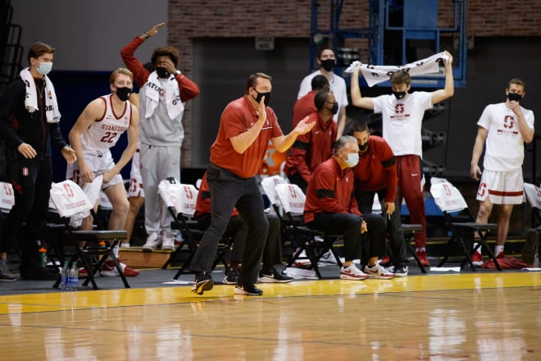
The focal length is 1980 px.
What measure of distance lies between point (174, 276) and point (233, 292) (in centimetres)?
298

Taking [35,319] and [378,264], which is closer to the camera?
[35,319]

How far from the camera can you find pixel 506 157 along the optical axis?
2341cm

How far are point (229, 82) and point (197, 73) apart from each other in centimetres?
61

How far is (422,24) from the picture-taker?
88.7ft

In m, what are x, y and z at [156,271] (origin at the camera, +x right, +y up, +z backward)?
(-1.18, -0.95, -20.65)

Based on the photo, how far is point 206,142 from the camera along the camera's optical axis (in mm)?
36541

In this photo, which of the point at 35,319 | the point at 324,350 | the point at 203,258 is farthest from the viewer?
the point at 203,258

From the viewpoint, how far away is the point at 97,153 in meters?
19.4

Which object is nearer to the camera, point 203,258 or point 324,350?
point 324,350

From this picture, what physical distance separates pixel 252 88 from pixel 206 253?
1376mm

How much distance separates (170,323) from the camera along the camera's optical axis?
12668 mm

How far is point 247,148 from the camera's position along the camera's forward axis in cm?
1555

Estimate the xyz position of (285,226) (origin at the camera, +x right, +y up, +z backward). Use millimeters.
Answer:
(169, -516, -22052)

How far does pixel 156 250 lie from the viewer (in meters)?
21.4

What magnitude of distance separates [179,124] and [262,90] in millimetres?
5833

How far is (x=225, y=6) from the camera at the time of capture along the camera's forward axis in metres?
36.1

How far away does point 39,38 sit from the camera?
3458 centimetres

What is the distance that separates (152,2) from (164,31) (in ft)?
2.32

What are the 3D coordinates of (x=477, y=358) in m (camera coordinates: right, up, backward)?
(1.04, -0.89, -9.98)

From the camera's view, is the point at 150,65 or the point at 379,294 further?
the point at 150,65

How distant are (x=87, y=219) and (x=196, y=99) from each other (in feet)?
57.1

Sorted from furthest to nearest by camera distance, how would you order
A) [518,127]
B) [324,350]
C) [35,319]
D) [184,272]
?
1. [518,127]
2. [184,272]
3. [35,319]
4. [324,350]
